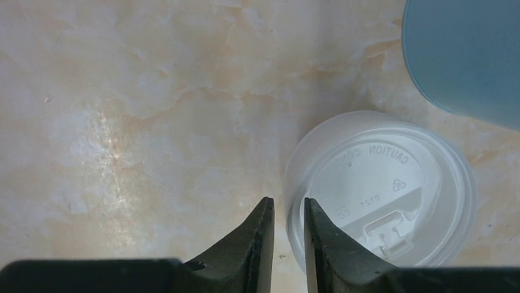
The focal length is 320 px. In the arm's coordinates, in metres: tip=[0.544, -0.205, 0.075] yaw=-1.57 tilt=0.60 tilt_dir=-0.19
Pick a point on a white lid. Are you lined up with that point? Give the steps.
White lid: at (383, 174)
Where the gripper would land if it went straight down: (278, 177)
Offset right in the picture ≈ 0.045 m
Offset up in the picture ≈ 0.015 m
Picture right, in the arm's axes = (cos(yaw), sin(yaw)) = (cos(-1.57), sin(-1.57)) = (0.001, -1.000)
Picture up, in the arm's axes = (-sin(yaw), cos(yaw)) = (1.000, 0.001)
Move = offset right * picture right + offset up * picture up = 0.045 * (0.001, -1.000) + 0.015 * (1.000, 0.001) = (0.015, -0.045) m
Target = tip + move = (0.544, -0.205) + (0.015, -0.045) = (0.559, -0.250) m
Distance to move = sqrt(0.015^2 + (-0.045)^2) = 0.047 m
Lined up (within 0.02 m)? 0.047 >= 0.02, so no
